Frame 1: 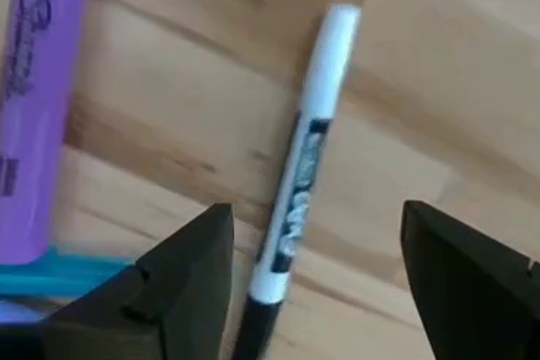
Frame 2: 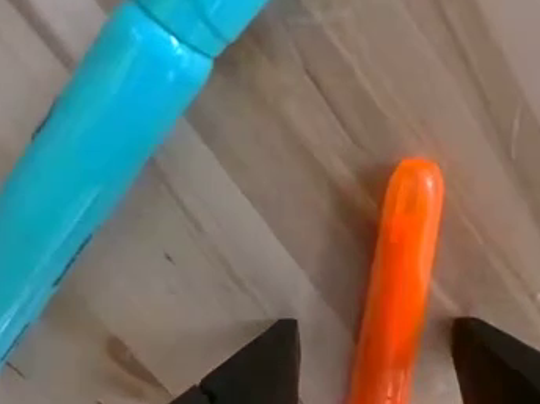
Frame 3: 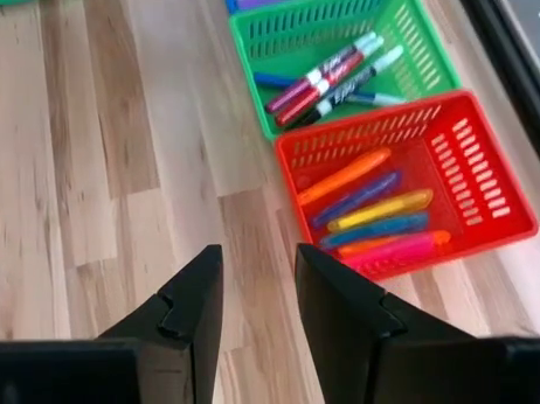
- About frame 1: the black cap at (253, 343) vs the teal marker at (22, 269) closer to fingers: the black cap
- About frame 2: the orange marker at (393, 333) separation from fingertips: 0.8 cm
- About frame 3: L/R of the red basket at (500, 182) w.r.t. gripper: right
